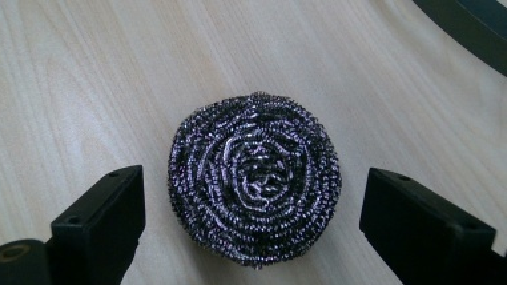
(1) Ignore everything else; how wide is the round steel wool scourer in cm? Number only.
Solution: 5.6
